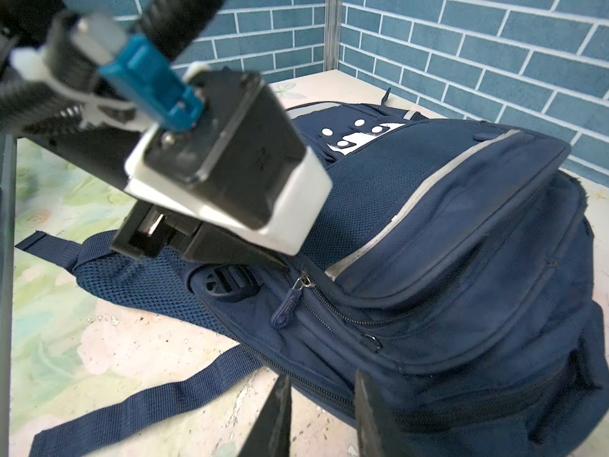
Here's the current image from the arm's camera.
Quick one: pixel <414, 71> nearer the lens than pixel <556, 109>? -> No.
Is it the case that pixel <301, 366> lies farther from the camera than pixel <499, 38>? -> No.
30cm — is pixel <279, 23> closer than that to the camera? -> No.
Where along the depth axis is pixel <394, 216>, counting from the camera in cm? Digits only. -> 18.6
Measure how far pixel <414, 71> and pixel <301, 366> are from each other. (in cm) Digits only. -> 66.5
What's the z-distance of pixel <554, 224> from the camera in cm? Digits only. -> 18.8
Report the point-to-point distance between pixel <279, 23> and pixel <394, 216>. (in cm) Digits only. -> 68.6
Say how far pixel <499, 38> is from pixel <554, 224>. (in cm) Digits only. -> 43.6
